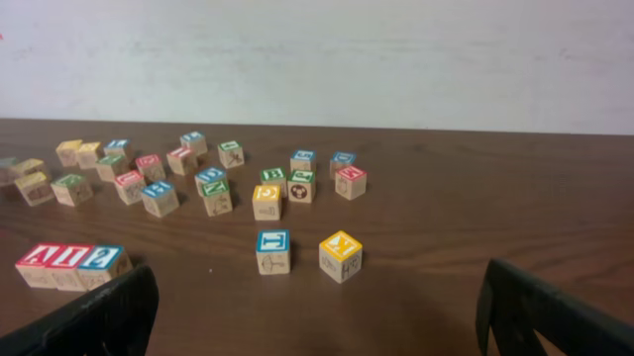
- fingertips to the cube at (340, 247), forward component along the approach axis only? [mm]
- 174 mm
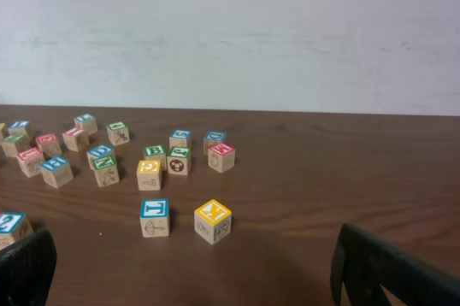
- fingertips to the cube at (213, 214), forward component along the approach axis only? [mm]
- 174 mm
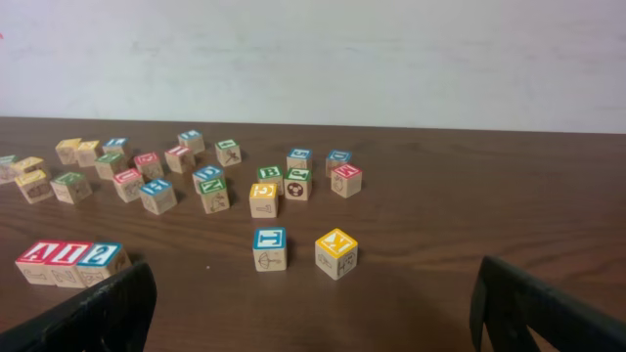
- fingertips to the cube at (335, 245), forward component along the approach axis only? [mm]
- 173 mm
